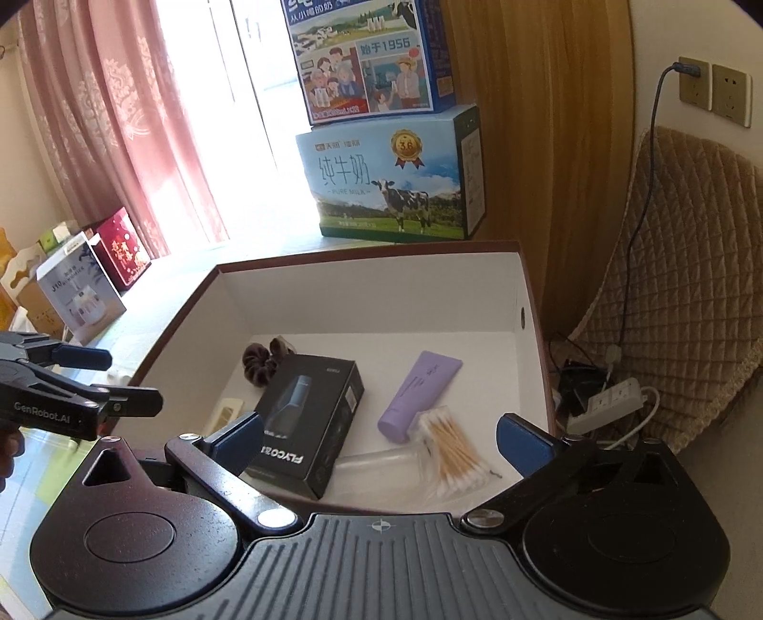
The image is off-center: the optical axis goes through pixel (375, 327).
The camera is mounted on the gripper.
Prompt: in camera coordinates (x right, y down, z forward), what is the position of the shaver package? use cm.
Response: -5.9, 7.6, 29.2

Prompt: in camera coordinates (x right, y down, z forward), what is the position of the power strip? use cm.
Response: 40.6, 11.7, 51.3

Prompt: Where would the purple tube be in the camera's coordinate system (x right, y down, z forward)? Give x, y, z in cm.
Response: 3.7, 5.7, 32.0

